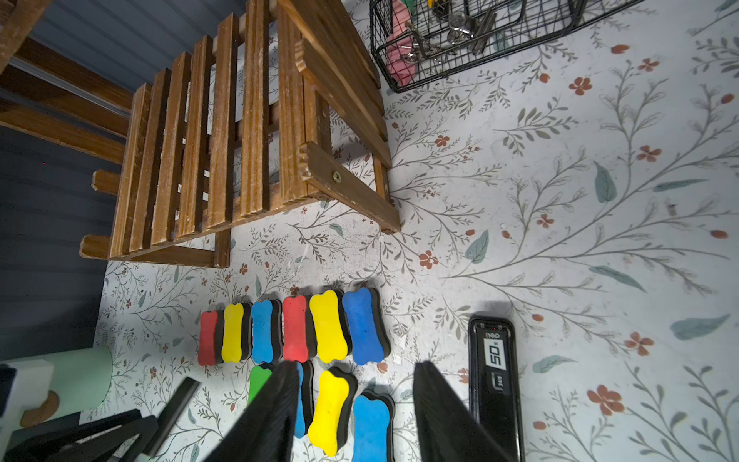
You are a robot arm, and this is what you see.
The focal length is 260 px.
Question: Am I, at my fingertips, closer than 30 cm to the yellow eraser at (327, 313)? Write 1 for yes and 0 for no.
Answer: 1

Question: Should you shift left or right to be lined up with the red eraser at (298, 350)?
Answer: left

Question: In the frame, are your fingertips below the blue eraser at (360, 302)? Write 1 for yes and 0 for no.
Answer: 1

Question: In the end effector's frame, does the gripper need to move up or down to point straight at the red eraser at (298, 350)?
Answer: down

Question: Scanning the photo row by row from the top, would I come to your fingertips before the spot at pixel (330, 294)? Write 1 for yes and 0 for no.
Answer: 0

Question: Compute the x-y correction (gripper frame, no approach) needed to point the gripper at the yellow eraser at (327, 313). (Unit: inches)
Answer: 1.5 in to the left and 5.1 in down

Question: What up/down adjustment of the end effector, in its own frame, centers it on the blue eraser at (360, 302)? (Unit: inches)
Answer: 4.2 in down

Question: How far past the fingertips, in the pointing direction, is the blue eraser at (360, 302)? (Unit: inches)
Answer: around 6.1 in

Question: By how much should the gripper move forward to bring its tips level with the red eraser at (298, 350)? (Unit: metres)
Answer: around 0.150 m

